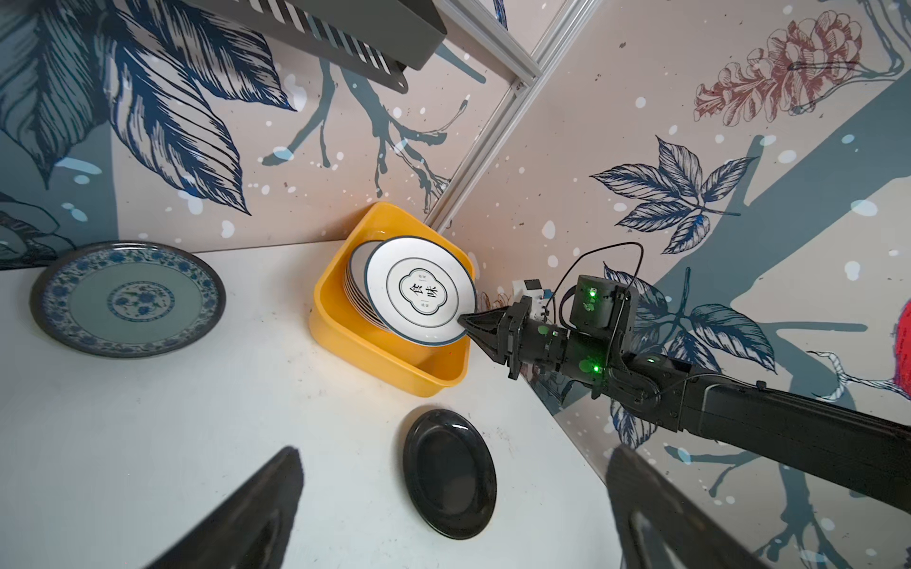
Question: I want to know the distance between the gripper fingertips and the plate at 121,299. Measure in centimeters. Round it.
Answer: ~44cm

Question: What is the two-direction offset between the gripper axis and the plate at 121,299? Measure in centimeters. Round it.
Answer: left: 36cm / down: 9cm

